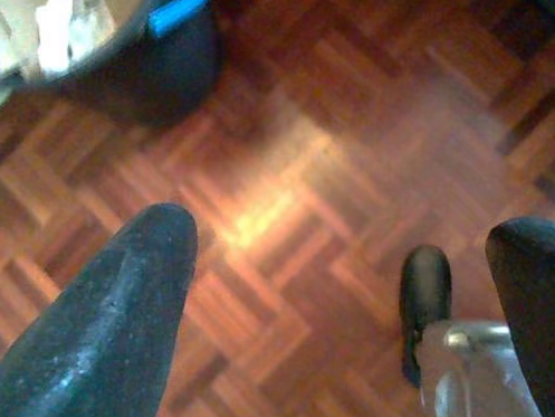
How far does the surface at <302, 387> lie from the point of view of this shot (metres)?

0.646 metres

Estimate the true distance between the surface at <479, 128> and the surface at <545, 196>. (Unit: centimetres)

13.3 centimetres

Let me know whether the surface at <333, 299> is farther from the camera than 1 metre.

no

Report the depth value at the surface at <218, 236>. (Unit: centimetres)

69.0 centimetres

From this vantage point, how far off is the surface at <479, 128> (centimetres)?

62.8 centimetres

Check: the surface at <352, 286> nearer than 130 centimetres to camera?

yes

